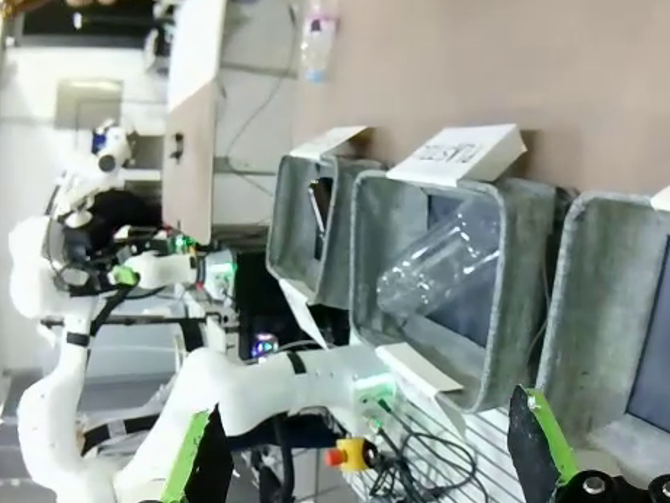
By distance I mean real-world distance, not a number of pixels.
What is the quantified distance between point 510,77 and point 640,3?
184 millimetres

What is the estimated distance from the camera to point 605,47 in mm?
433

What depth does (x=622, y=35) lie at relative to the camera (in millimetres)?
413

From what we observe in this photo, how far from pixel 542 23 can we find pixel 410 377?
41.5 centimetres

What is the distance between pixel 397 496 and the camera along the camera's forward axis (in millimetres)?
991

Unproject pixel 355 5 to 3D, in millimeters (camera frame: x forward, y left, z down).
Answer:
(871, -34, -437)

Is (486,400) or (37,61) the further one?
(37,61)

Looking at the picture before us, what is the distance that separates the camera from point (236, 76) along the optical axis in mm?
2761

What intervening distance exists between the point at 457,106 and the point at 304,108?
0.501 metres

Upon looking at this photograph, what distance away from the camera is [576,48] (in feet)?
1.527

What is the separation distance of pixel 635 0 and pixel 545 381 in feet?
1.158

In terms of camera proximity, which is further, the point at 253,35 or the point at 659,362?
the point at 253,35

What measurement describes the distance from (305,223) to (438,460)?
19.84 inches

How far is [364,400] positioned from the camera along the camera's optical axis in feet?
3.282

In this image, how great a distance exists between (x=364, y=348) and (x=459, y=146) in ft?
1.919

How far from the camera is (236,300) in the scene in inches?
81.33

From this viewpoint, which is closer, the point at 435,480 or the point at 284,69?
the point at 435,480

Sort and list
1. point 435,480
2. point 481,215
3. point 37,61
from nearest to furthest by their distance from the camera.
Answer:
point 481,215 < point 435,480 < point 37,61

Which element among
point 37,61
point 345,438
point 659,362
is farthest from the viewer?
point 37,61

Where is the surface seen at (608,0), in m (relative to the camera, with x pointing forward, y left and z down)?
(0.421, -0.258, -0.245)

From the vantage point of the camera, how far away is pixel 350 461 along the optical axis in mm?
1074

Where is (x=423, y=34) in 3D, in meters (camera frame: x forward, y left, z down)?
(0.696, -0.122, -0.306)

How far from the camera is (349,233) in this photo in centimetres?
75.5
